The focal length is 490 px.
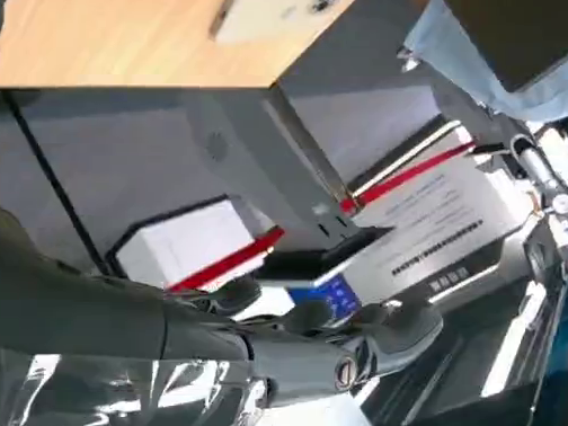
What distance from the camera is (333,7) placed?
0.580 m

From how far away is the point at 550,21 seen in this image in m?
0.232

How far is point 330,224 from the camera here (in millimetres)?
1514

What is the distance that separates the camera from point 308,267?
57.38 inches

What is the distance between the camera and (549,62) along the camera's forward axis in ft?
0.766

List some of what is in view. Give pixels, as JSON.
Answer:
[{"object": "pale phone", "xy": [273, 6]}]
